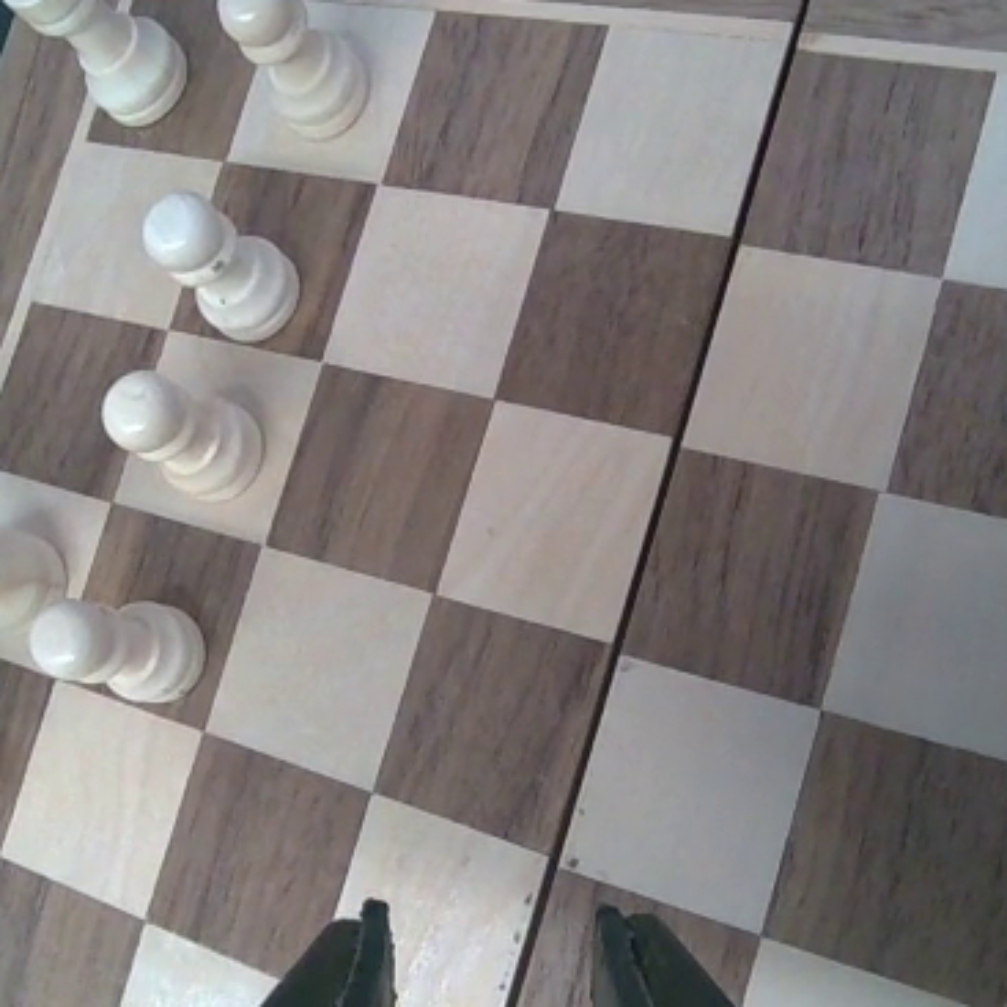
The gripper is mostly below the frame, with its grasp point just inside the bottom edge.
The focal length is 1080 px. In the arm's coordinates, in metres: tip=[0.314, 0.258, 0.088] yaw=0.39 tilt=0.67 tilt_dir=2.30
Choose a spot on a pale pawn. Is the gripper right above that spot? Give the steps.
Pale pawn: pixel (316, 72)
Going straight down, the gripper lands at: (589, 907)
Offset right in the image ~ -0.037 m
Offset up in the image ~ 0.125 m
Image right, in the arm's axes = (cos(yaw), sin(yaw)) = (cos(0.39), sin(0.39)) = (0.925, 0.380)
Image up, in the arm's axes = (-sin(yaw), cos(yaw)) = (-0.380, 0.925)
Move = offset right * image right + offset up * image up = -0.037 * (0.925, 0.380) + 0.125 * (-0.380, 0.925) = (-0.082, 0.102) m
Goal = tip + move = (0.314, 0.258) + (-0.082, 0.102) = (0.232, 0.360) m
Length of the move = sqrt((-0.082)**2 + 0.102**2) = 0.131 m
Lined up (within 0.02 m)? 0.131 >= 0.02, so no
